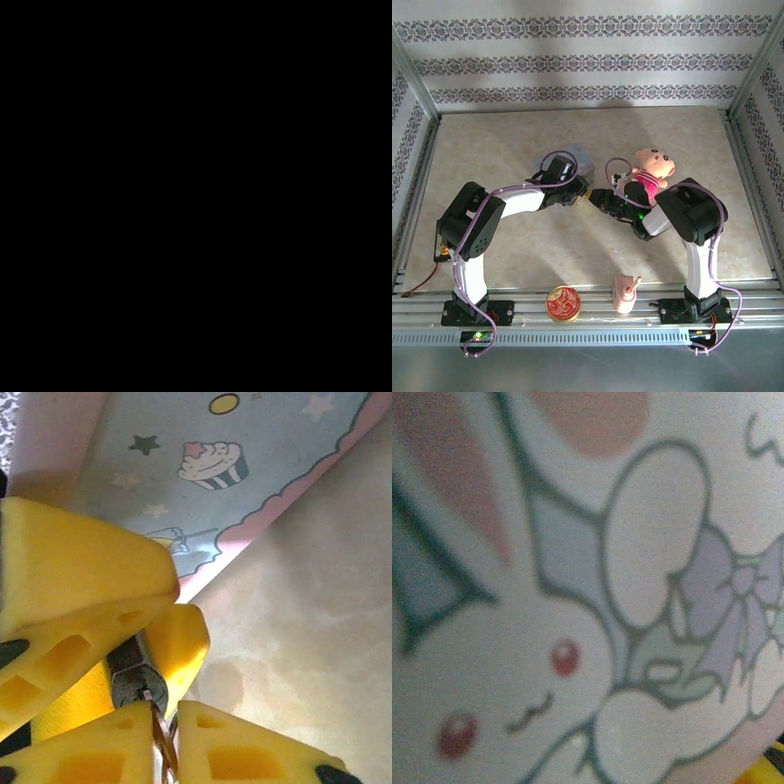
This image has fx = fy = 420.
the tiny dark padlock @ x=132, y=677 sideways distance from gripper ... Left by 0.009 metres
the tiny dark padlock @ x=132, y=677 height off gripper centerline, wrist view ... Up by 0.004 metres
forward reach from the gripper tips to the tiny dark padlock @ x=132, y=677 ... 0.009 metres
